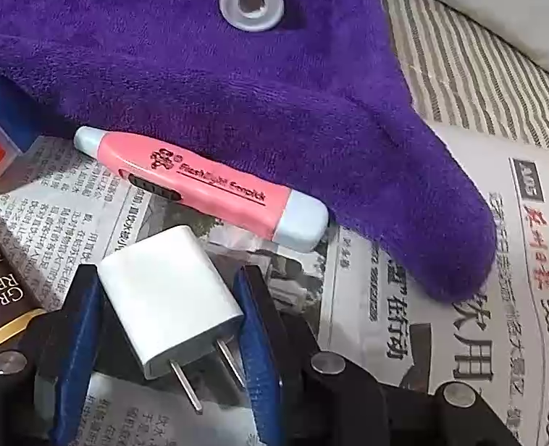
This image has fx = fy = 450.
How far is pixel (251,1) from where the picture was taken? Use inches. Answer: 7.3 in
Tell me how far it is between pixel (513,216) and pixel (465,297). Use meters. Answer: 0.047 m
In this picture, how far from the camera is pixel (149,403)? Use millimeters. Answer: 108 mm
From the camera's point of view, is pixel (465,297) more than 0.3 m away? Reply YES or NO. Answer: NO
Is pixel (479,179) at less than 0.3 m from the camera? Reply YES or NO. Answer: YES
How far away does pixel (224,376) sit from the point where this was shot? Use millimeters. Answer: 117 mm
